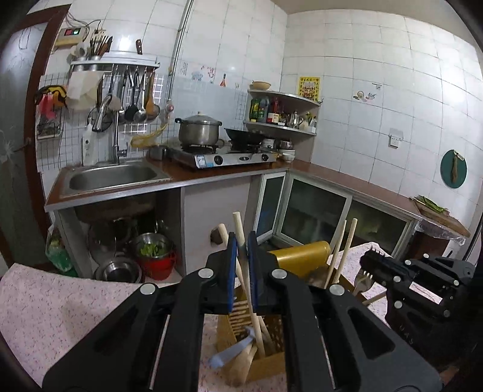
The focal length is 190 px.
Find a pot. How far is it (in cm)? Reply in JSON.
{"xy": [199, 130], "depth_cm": 99.1}
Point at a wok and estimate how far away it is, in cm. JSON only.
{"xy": [244, 137], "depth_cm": 129.0}
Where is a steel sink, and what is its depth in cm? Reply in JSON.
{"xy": [112, 178], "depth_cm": 74.8}
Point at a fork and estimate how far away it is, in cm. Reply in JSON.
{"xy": [362, 280], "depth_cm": 16.0}
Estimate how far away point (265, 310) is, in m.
0.07
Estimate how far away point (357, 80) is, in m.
1.31
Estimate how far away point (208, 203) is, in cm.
104.8
